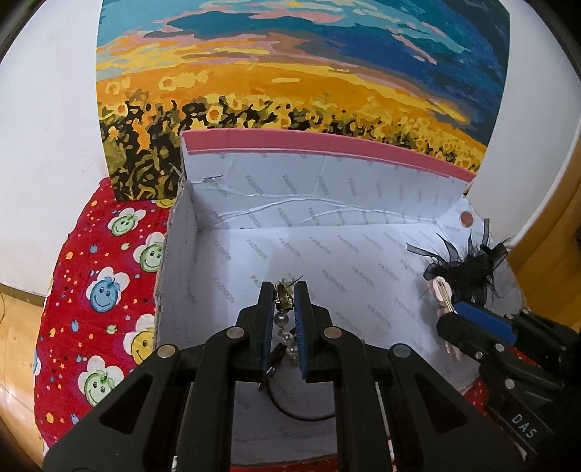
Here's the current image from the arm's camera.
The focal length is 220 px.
* **less depth (point <321, 109> vs point <127, 282>):** point <127, 282>
* **point <448, 277> z-depth:** 5.8 inches
* **point <310, 348> distance to camera:** 2.9 inches
* **direct distance point <381, 91>–point <127, 282>:** 10.9 inches
* **point <381, 91> camera range:** 6.7 inches
* **viewer distance to point <280, 408>:** 3.9 inches
* **distance from camera to point <106, 305>:** 4.8 inches
* **measured distance point <448, 277> to point <321, 109>:** 7.2 inches
